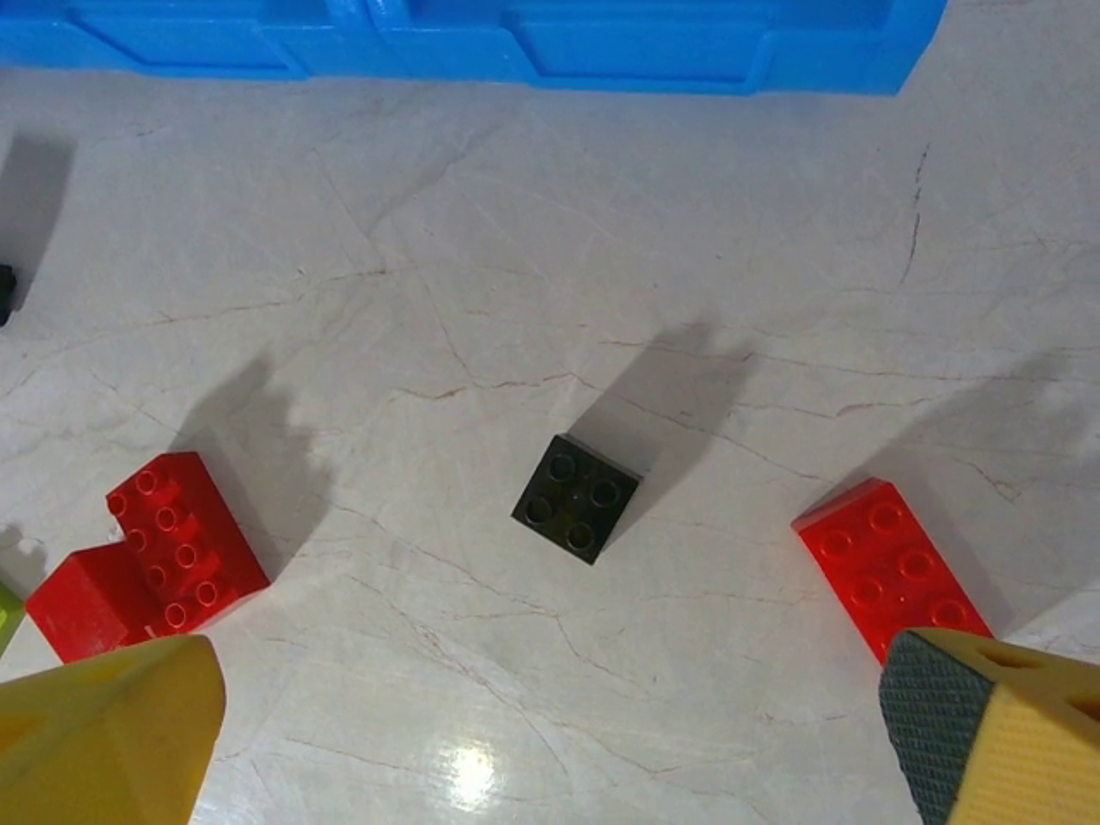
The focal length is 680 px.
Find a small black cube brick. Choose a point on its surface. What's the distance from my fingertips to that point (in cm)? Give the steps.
Where the fingertips would meet: at (552, 669), depth: about 9.3 cm
Small black cube brick: at (574, 499), depth: about 21.9 cm
Ahead = object depth - fingertip depth = 21.9 - 9.3 = 12.6 cm
Right of the fingertips: about 0.9 cm
Down from the fingertips: about -0.8 cm
Distance = sqrt(ahead^2 + right^2 + down^2) = sqrt(12.6^2 + 0.9^2 + (-0.8)^2) = 12.7 cm
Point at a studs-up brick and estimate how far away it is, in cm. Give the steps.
Pixel: (880, 562)
Edge pixels: (846, 608), (936, 550)
Size in the image = sqrt((936 - 846)^2 + (608 - 550)^2) = 107 px
True size: about 3.1 cm
Depth = focal length * true size / size in the image = 680 * 3.1 / 107 = 19.7 cm
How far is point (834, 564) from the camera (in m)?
0.201
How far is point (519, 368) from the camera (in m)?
0.245
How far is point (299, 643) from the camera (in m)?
0.263
